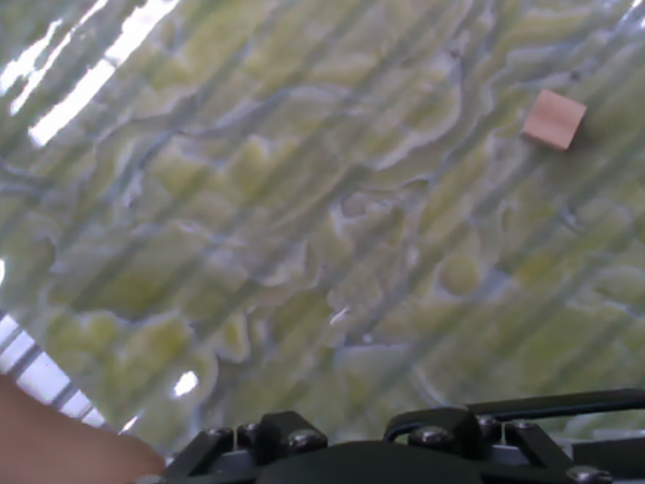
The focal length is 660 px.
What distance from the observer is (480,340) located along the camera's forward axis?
46.2 centimetres

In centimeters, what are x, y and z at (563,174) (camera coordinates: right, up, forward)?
(16.4, 4.6, 44.4)

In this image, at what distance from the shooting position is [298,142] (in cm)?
47.9

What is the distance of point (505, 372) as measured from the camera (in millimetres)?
460

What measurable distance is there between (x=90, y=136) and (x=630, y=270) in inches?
15.65

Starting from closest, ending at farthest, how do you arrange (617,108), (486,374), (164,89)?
(617,108), (486,374), (164,89)

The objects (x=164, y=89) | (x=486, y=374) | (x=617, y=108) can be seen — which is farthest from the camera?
(x=164, y=89)

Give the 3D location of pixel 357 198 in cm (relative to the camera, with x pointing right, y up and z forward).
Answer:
(2.5, 3.1, 47.3)

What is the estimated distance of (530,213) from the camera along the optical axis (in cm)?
45.0

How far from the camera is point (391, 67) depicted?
0.462 metres

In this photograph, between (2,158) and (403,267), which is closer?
(403,267)

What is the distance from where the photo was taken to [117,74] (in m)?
0.502

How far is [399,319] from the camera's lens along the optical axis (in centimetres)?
47.3

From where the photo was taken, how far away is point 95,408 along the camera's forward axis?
20.55 inches

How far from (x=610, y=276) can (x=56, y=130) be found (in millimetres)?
412

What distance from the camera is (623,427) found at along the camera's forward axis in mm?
447

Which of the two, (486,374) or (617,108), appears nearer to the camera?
(617,108)

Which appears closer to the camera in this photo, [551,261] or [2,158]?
[551,261]

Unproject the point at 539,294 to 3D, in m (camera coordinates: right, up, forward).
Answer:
(0.150, -0.036, 0.452)

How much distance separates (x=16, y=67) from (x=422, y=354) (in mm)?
366

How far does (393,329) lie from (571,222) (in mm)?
146

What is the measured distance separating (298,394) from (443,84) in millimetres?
245

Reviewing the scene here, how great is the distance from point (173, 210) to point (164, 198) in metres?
0.011
